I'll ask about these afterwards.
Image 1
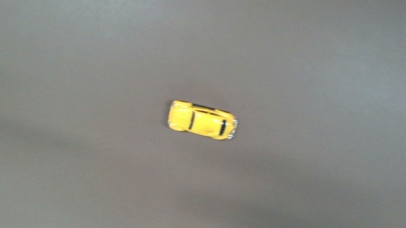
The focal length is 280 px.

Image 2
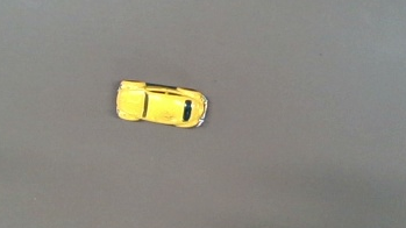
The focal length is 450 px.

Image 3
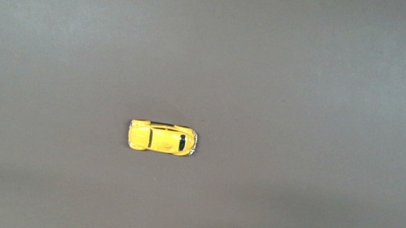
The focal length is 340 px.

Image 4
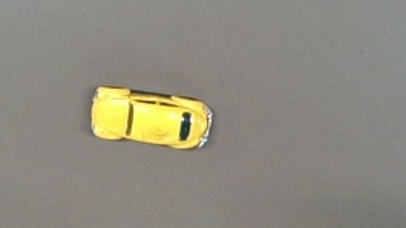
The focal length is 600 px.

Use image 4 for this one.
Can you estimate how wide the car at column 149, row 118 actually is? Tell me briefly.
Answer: Width-wise, the car at column 149, row 118 comes in at 4.2 centimetres.
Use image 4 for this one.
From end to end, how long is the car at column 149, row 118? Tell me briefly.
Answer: In real life, the car at column 149, row 118 is about 11.0 centimetres long.
